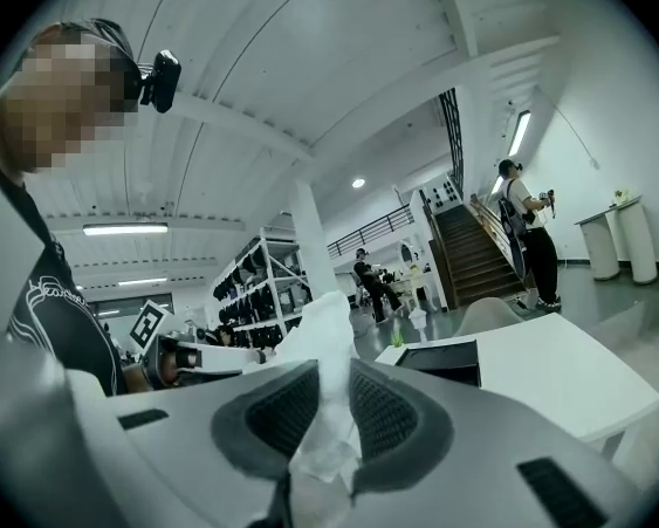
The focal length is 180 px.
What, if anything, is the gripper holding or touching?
A crumpled white tissue-like material

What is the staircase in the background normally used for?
It is normally used for walking between different floors of a building.

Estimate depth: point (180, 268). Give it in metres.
Roughly 3.52 meters.

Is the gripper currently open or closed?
The gripper is mostly closed.

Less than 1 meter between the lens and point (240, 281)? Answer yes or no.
no

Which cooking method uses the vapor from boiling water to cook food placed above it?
Steaming

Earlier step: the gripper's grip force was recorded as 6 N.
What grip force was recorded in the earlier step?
The recorded grip force was 6 N.

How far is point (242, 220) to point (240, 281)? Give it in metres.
It comes to 1.38 meters.

